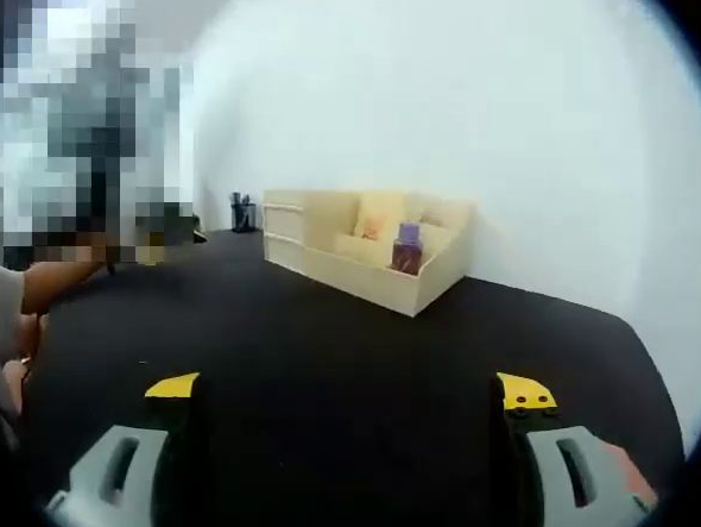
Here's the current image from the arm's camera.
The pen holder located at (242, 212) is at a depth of 801 mm.
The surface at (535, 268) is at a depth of 374 mm.
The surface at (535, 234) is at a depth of 363 mm.
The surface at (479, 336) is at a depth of 260 mm.
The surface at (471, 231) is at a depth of 424 mm.
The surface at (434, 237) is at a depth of 394 mm.
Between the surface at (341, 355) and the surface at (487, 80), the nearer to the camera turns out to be the surface at (341, 355).
